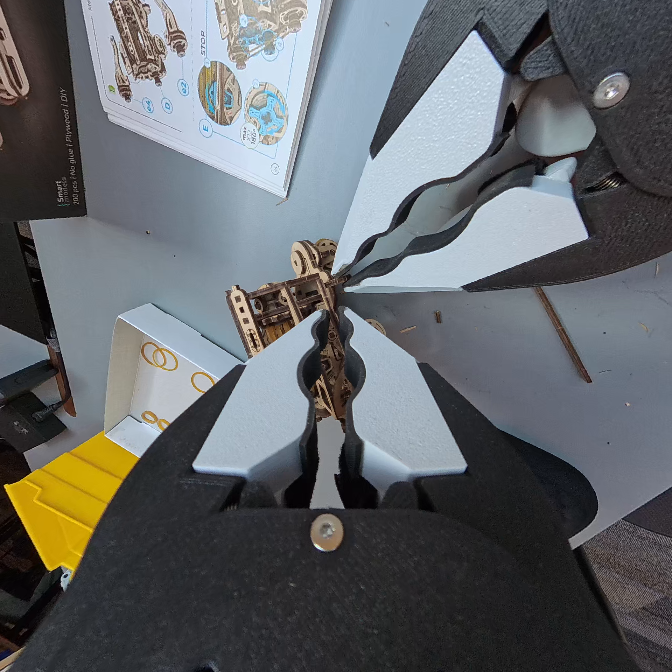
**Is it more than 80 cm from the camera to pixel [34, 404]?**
No.

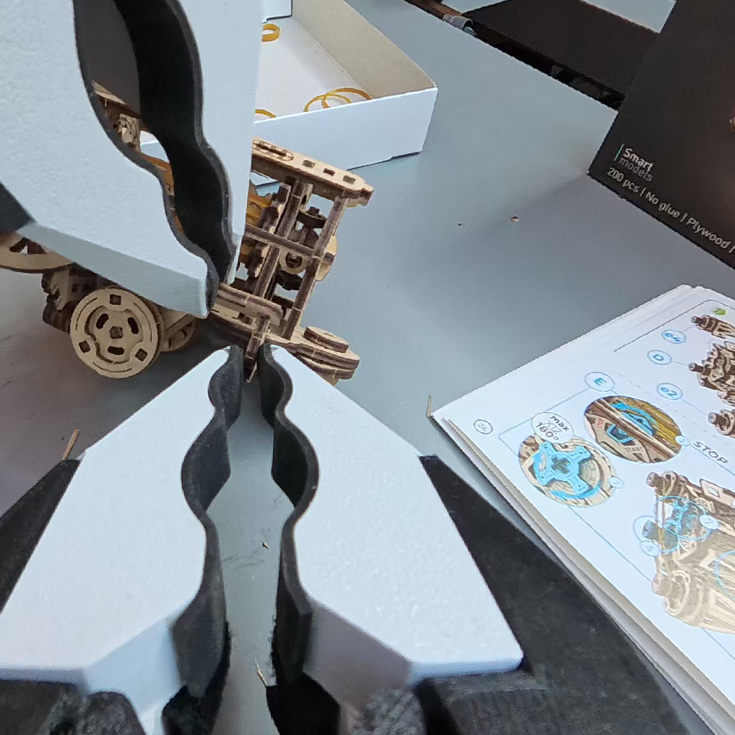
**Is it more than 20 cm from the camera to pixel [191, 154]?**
No.

